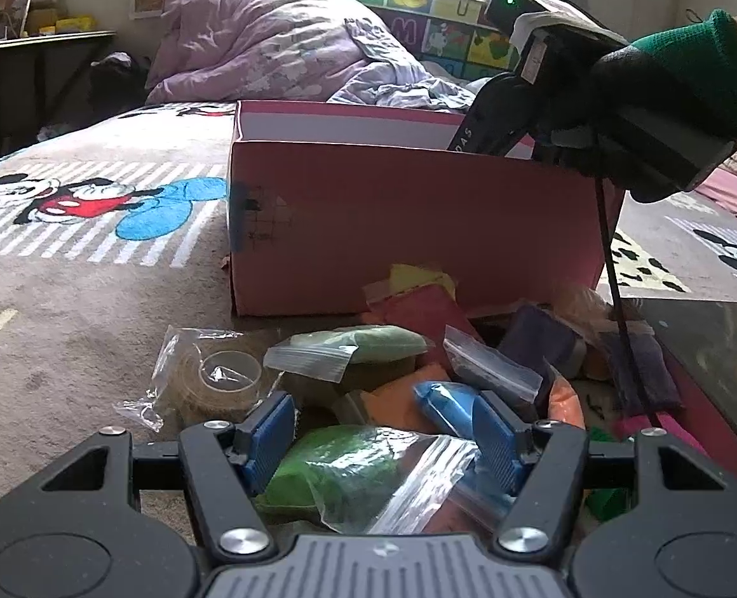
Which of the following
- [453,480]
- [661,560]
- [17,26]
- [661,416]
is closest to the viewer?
[661,560]

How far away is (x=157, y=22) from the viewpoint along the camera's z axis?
1.444 metres

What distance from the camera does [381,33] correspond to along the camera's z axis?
123.8 cm

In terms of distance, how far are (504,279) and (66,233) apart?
0.364 metres

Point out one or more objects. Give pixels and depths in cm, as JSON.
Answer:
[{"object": "green packet", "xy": [338, 474], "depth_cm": 15.2}]

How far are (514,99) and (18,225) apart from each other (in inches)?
17.21

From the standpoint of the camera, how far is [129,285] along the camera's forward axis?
0.302 meters

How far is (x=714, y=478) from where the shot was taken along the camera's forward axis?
0.062 m

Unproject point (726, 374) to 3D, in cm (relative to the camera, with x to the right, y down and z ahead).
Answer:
(23.0, 5.0, 24.0)

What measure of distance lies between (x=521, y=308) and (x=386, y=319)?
3.06 inches

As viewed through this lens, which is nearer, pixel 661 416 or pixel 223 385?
pixel 223 385

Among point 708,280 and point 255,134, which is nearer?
point 255,134

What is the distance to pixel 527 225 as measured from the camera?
0.985ft

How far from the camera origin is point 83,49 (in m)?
1.413

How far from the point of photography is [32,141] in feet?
4.704

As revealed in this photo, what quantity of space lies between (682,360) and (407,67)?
3.749 feet

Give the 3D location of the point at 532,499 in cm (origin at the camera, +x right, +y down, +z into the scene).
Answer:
(2.7, 3.3, 7.0)

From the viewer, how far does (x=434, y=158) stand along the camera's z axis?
10.37 inches
